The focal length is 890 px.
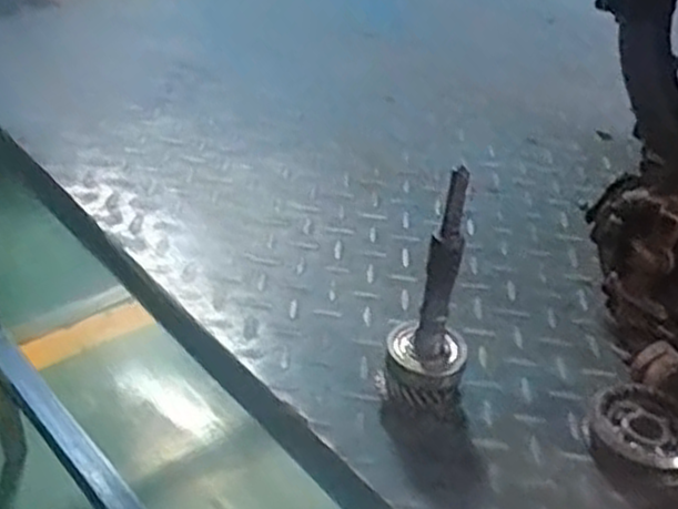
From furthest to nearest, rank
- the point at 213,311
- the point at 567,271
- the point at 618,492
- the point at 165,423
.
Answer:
1. the point at 165,423
2. the point at 567,271
3. the point at 213,311
4. the point at 618,492

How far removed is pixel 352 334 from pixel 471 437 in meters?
0.13

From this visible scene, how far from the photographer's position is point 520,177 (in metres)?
0.87

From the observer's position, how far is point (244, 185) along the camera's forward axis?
2.778 ft

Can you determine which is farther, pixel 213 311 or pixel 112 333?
pixel 112 333

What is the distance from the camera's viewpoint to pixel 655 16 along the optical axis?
2.353 feet

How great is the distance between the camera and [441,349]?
0.57m

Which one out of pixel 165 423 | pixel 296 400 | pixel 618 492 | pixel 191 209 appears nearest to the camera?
pixel 618 492

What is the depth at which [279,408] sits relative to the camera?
0.60 m

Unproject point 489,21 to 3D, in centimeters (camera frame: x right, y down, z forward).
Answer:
(22.8, -35.3, 135.2)

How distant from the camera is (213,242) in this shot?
78.0 cm

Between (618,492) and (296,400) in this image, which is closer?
(618,492)

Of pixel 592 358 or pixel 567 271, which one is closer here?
pixel 592 358

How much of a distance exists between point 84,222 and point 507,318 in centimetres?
40.5

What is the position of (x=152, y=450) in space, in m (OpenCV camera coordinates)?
(-0.348, 0.367, 1.640)

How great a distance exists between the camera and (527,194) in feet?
2.77

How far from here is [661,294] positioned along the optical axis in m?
0.64

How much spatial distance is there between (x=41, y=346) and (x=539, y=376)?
1.45m

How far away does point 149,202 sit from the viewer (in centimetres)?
81.9

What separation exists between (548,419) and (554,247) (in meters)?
0.22

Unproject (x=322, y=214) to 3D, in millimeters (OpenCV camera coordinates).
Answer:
(-15, -36, 805)

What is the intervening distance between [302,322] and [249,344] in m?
0.05

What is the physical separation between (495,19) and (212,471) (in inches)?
37.04
